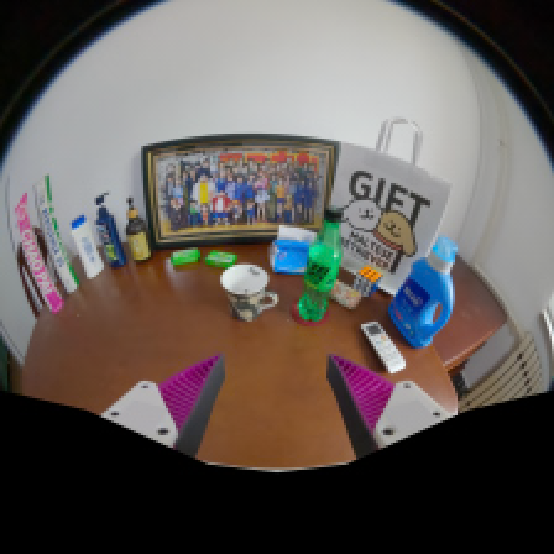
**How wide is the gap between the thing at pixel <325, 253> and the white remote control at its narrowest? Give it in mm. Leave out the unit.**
92

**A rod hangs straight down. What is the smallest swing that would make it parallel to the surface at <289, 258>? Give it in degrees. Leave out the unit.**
26

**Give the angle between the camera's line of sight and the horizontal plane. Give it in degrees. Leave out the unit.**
39

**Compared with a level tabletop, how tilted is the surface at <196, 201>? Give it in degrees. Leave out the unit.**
79

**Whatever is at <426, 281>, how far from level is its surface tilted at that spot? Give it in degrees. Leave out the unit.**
88

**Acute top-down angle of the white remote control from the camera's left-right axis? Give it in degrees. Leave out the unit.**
77

